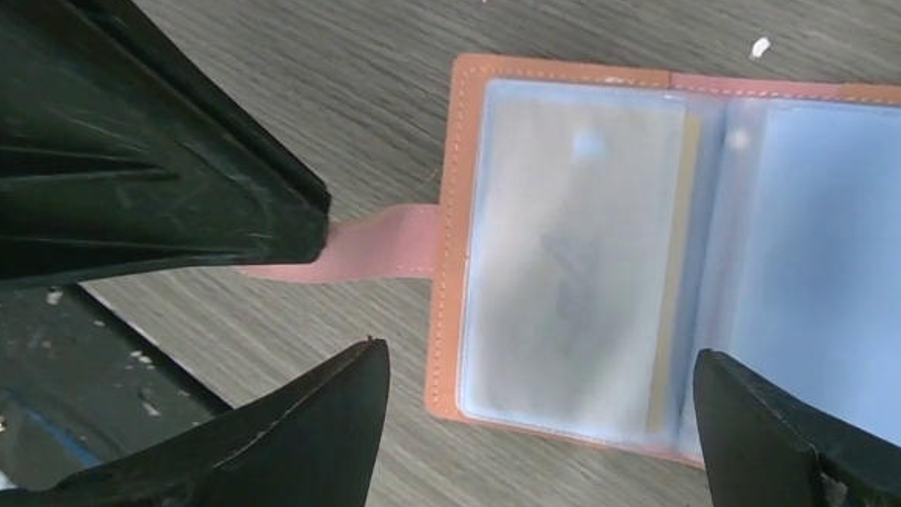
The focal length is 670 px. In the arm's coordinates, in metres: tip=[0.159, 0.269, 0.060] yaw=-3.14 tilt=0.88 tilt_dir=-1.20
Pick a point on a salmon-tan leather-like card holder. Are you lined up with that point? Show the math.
Salmon-tan leather-like card holder: pixel (840, 231)
Spot straight below the gripper: (591, 339)
Error right in the image: about 0.062 m
Error up in the image: about 0.031 m
Image right, in the arm's axes = (cos(yaw), sin(yaw)) = (cos(-3.14), sin(-3.14)) = (-1.000, -0.002)
Image up, in the arm's axes = (-sin(yaw), cos(yaw)) = (0.002, -1.000)
Move = error right * image right + error up * image up = 0.062 * (-1.000, -0.002) + 0.031 * (0.002, -1.000) = (-0.062, -0.031) m
Goal = tip + move = (0.159, 0.269) + (-0.062, -0.031) = (0.097, 0.238) m
Distance to move = sqrt((-0.062)^2 + (-0.031)^2) = 0.069 m
Lined up (within 0.02 m)? 0.069 >= 0.02, so no
